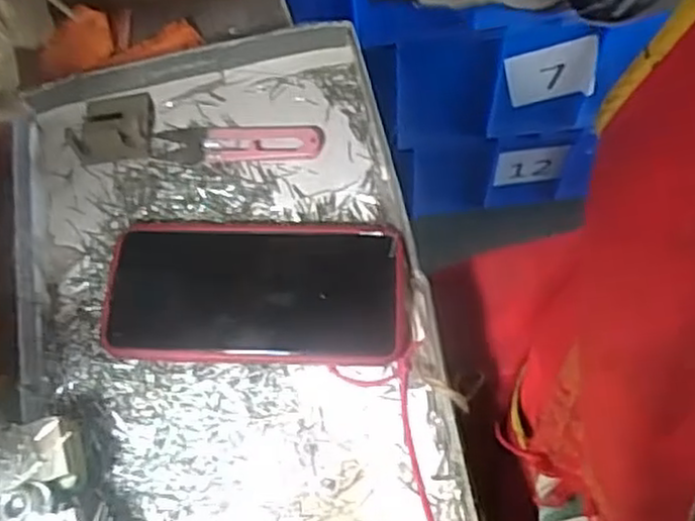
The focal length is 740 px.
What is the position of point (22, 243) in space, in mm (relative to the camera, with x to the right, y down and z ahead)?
(-180, -9, 411)

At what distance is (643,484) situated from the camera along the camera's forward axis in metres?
0.269

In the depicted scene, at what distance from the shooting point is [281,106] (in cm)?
45.8

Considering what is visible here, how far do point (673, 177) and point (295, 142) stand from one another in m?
0.260

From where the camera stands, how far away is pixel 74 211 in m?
0.447

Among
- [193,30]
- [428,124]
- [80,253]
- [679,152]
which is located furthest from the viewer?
[428,124]

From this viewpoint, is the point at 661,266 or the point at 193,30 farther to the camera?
the point at 193,30

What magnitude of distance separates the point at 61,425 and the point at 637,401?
23.9cm

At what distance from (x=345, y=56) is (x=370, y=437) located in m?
0.236

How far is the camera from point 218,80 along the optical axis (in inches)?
18.34

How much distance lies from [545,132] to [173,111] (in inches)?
23.34

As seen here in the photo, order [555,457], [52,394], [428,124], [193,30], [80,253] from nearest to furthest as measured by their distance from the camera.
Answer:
[555,457] < [52,394] < [80,253] < [193,30] < [428,124]

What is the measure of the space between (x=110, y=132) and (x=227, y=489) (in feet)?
0.704

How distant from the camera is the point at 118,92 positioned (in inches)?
18.10

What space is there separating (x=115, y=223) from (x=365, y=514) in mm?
220

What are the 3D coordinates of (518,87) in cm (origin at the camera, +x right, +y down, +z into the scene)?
(19.6, -19.8, 84.5)

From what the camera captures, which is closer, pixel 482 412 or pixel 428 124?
pixel 482 412

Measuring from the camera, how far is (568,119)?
0.911 meters

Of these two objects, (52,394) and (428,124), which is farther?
(428,124)

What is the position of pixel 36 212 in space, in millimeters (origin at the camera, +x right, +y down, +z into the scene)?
(-180, -28, 430)

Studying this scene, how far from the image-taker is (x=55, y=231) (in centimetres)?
44.3

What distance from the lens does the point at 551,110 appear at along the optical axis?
2.933ft

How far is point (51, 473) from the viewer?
32.0cm
